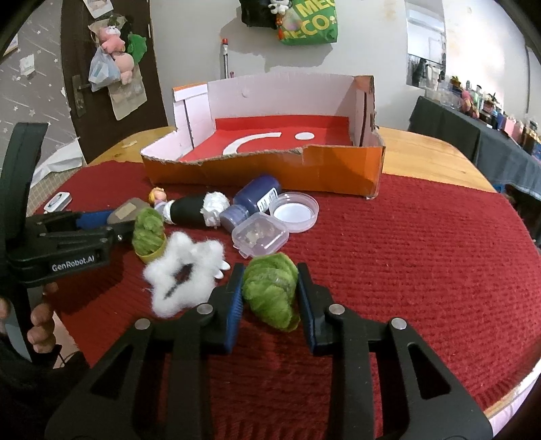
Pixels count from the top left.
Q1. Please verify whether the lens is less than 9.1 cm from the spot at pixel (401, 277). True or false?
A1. False.

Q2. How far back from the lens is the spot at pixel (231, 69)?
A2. 110.0 cm.

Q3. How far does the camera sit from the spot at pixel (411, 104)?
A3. 94.5 cm.

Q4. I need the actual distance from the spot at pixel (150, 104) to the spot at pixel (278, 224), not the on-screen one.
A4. 163.5 cm.

